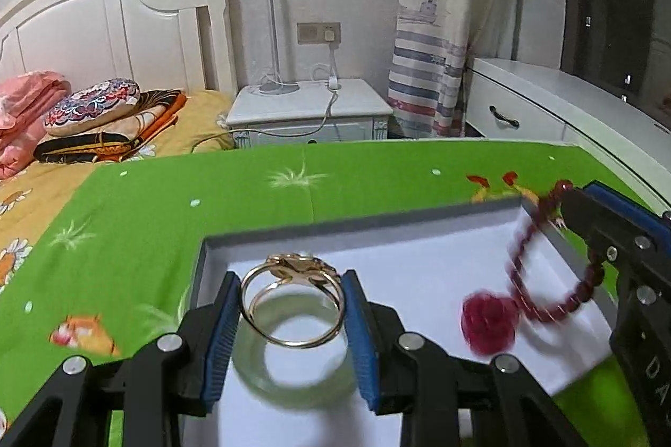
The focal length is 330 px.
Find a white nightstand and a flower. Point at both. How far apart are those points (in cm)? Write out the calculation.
White nightstand: at (361, 113), depth ≈ 97.6 cm
Flower: at (19, 250), depth ≈ 52.0 cm
Offset across the image ≈ 88.5 cm
Depth offset = 97.6 − 52.0 = 45.6 cm
Distance = √(offset across the image² + depth offset²) = √(88.5² + 45.6²) = 99.6 cm
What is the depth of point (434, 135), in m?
0.906
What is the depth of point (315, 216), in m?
0.307
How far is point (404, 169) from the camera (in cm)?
36.6
